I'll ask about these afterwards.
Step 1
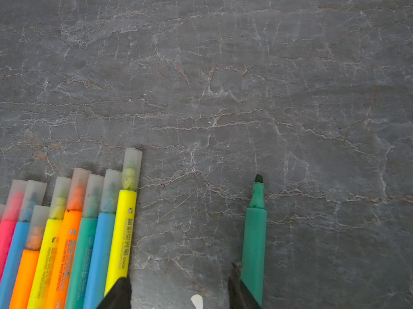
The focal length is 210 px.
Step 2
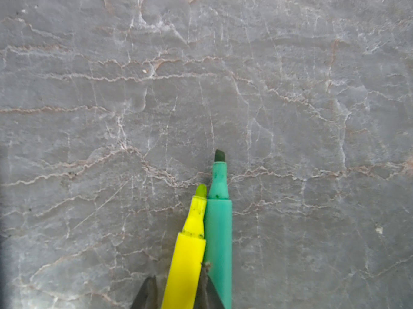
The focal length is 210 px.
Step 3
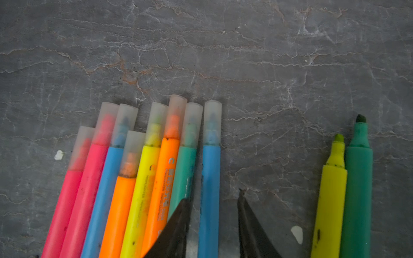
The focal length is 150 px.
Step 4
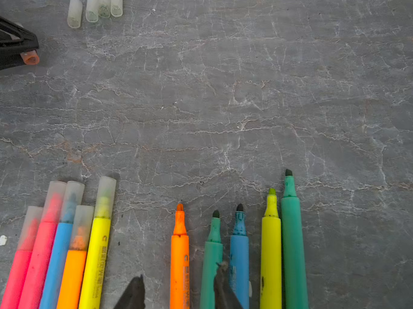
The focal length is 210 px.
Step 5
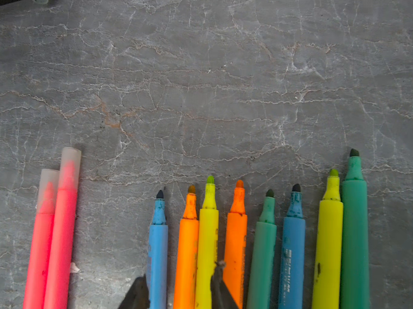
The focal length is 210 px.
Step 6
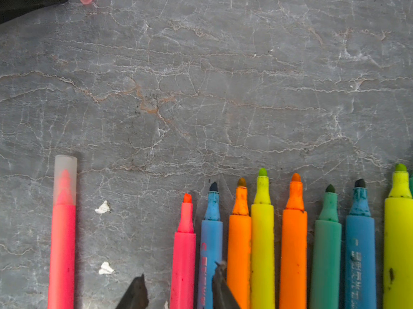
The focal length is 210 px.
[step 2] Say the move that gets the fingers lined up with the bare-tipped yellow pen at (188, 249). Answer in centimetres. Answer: Right by 0.7 cm, up by 1.1 cm
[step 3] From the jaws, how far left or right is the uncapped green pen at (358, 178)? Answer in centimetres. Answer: Right by 11.1 cm
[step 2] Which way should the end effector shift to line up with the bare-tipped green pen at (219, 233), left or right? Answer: Right
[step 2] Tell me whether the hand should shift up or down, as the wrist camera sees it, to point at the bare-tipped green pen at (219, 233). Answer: Up
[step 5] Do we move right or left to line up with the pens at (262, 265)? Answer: Right
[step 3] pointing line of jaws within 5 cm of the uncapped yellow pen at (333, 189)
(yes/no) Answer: No
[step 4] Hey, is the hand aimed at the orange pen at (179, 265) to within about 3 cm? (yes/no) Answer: No
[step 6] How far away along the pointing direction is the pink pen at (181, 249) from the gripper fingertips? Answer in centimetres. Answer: Roughly 3.9 cm
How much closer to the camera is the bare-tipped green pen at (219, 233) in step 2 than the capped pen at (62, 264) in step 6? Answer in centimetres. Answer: 3.4 cm
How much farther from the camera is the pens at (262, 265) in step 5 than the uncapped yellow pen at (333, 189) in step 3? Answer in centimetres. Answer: 4.0 cm
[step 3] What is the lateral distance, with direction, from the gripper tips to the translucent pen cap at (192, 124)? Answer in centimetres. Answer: Left by 1.5 cm
